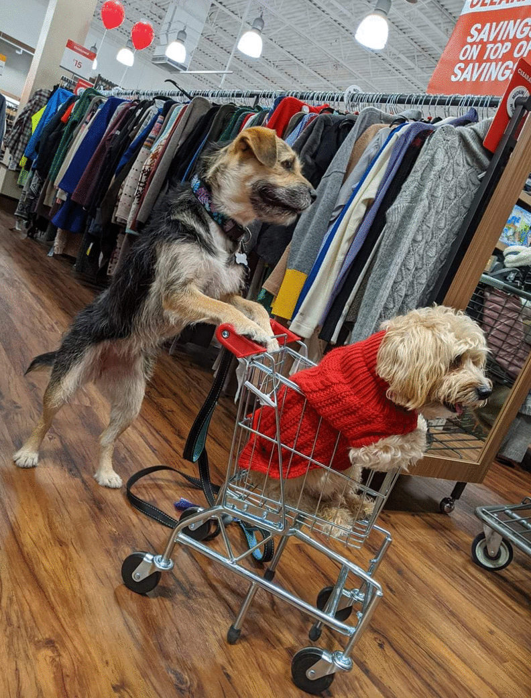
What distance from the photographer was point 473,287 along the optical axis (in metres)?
2.48

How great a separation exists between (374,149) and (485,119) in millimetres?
537

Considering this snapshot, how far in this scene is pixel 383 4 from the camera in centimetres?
641

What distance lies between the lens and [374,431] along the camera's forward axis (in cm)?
139

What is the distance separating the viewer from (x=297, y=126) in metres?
3.18

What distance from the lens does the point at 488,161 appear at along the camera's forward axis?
254cm

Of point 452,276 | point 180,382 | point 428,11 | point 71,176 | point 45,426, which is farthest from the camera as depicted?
point 428,11

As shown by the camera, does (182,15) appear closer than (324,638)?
No

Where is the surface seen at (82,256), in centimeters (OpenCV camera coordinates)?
(-167, -85, 512)

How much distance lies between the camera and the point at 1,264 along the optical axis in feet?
15.6

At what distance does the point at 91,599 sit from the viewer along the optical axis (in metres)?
1.45

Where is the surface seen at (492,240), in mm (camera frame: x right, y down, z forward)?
(990, -475, 2439)

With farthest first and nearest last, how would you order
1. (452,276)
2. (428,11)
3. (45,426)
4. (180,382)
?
(428,11) → (180,382) → (452,276) → (45,426)

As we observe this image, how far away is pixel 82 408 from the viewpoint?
2646mm

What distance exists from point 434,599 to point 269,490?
99 centimetres

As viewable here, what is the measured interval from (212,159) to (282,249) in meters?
1.06

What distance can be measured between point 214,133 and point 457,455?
97.8 inches

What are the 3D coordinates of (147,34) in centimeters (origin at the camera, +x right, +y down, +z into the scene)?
(-199, -534, 948)

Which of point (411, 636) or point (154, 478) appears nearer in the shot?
point (411, 636)

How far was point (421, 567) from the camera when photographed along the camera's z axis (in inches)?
91.4

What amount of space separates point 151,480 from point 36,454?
18.0 inches

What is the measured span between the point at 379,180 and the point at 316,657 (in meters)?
2.02

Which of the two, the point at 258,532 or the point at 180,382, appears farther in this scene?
the point at 180,382
